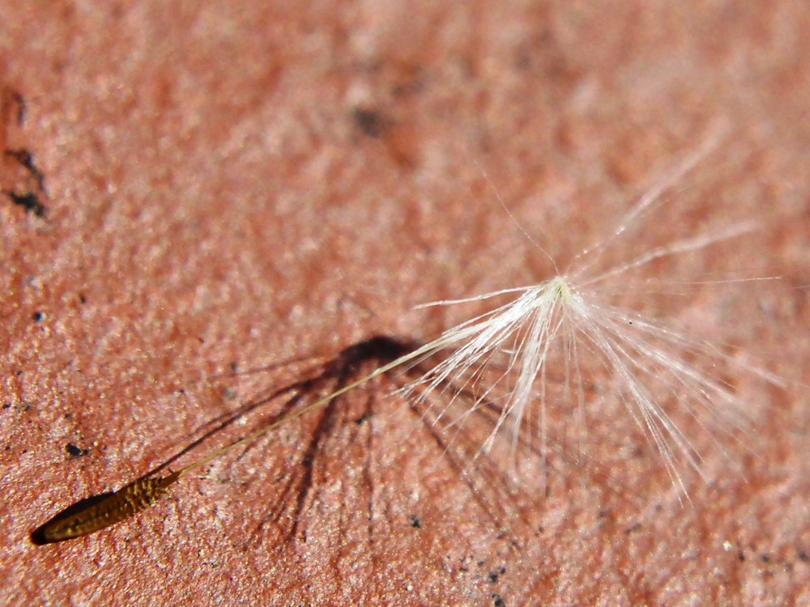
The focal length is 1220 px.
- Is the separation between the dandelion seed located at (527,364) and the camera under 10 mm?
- no
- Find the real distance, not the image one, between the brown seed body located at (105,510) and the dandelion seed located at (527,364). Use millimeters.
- 10 mm
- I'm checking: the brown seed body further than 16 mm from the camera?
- yes
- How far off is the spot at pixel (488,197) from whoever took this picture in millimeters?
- 31 mm
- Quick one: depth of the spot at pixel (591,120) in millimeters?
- 32 mm
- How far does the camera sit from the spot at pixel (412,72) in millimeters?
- 31 mm
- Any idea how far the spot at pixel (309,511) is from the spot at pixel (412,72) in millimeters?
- 11 mm
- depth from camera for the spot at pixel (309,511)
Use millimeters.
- 28 mm
